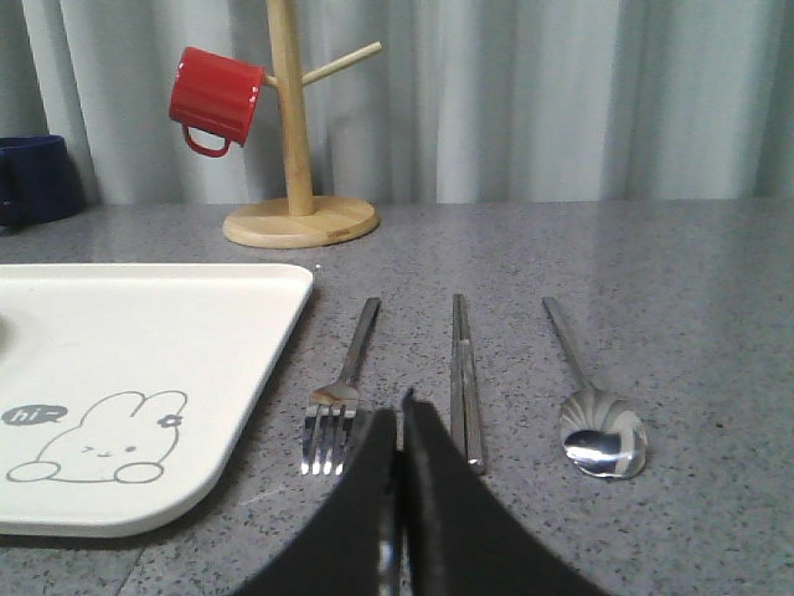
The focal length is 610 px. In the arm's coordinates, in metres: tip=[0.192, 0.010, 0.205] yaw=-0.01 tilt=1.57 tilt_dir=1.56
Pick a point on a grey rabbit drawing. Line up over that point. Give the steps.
Grey rabbit drawing: at (122, 440)
Spot straight below the gripper: below the image
Error right in the image ≈ -0.136 m
Error up in the image ≈ 0.142 m
Image right, in the arm's axes = (cos(yaw), sin(yaw)) = (cos(-0.01), sin(-0.01)) = (1.000, -0.010)
Image up, in the arm's axes = (-sin(yaw), cos(yaw)) = (0.010, 1.000)
Move = error right * image right + error up * image up = -0.136 * (1.000, -0.010) + 0.142 * (0.010, 1.000) = (-0.135, 0.143) m
Target = tip + move = (0.192, 0.010) + (-0.135, 0.143) = (0.057, 0.153) m
Length of the move = sqrt((-0.135)^2 + 0.143^2) = 0.197 m
Lined up before moving (within 0.02 m)? 0.197 >= 0.02, so no
